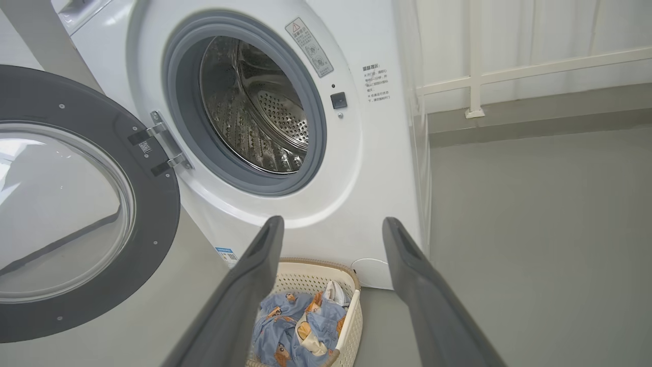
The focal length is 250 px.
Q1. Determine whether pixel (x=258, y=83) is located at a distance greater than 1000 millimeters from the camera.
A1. No.

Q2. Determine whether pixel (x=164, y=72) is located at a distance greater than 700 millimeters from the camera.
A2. No.

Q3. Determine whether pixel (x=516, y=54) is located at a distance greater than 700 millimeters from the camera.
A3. Yes.

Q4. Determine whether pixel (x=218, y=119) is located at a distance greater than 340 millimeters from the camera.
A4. Yes.

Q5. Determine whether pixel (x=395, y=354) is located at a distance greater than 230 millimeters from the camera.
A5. Yes.

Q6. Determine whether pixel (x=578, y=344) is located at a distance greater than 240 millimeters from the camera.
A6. Yes.

